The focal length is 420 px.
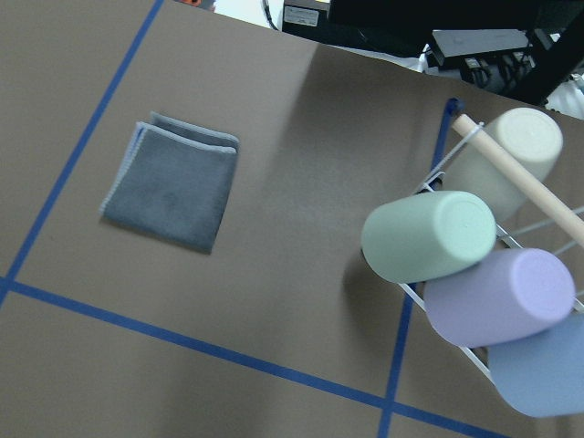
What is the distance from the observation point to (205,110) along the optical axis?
50.5 cm

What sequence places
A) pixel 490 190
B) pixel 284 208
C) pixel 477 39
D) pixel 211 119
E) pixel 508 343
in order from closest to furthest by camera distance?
pixel 508 343 < pixel 490 190 < pixel 284 208 < pixel 211 119 < pixel 477 39

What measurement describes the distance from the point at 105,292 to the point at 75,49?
309 mm

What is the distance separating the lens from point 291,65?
0.534m

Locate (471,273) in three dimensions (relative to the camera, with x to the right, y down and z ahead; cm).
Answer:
(14.3, 4.5, 33.9)

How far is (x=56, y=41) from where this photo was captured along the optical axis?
0.524 metres

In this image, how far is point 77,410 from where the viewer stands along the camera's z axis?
39.4 cm

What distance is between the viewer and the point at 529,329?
1.018 ft

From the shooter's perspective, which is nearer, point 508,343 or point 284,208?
point 508,343

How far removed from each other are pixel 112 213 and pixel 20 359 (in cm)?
16.3

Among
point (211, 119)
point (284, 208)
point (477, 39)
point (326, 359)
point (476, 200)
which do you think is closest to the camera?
point (476, 200)

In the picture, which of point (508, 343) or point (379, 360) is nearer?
point (508, 343)

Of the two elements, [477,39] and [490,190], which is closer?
[490,190]

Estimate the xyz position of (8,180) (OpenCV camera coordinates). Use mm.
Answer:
(-313, -41, 463)

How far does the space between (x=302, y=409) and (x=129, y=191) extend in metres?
0.287

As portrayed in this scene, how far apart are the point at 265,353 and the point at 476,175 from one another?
265 mm

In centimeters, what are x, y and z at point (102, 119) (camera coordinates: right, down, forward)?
(-22.3, -11.6, 49.4)

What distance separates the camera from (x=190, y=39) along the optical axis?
1.762ft

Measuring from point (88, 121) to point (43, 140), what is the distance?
54 mm

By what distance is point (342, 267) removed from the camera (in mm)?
453

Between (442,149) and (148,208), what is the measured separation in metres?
0.346

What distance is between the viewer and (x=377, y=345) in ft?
1.409

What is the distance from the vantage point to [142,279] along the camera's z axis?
43.6cm
